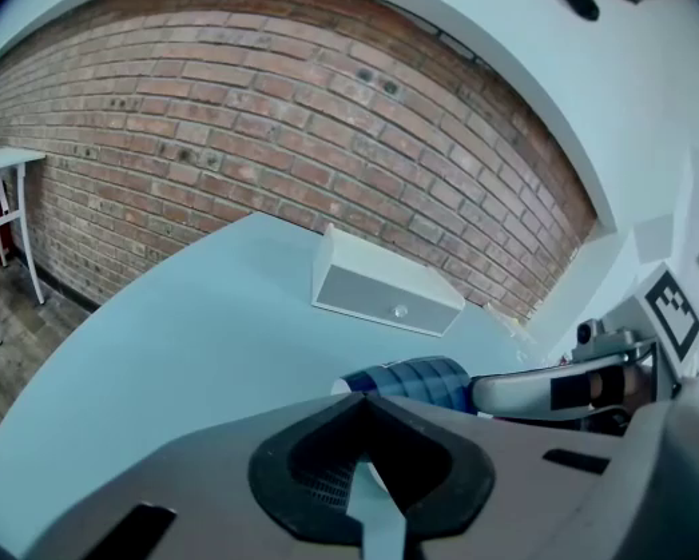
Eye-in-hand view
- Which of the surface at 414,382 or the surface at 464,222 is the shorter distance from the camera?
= surface at 414,382
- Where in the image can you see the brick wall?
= 262,132
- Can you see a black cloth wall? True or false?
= False.
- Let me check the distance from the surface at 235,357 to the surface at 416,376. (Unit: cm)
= 14.6
